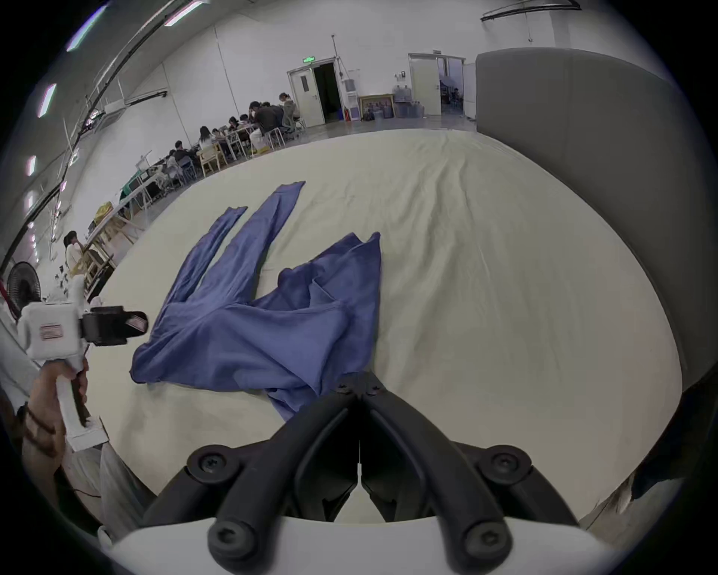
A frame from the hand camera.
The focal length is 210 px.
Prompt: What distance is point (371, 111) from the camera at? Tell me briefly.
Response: 463.5 centimeters, roughly.

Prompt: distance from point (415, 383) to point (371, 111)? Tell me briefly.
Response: About 673.1 centimeters apart.

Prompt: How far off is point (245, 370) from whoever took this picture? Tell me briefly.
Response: 21.8 centimeters or so.

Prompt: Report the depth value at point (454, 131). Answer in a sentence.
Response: I'd estimate 88.2 centimeters.

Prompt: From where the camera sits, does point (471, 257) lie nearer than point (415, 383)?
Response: no

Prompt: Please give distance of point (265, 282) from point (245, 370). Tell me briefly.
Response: Around 14.5 centimeters, point to point.

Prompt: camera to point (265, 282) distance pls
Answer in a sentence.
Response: I'd estimate 31.5 centimeters.

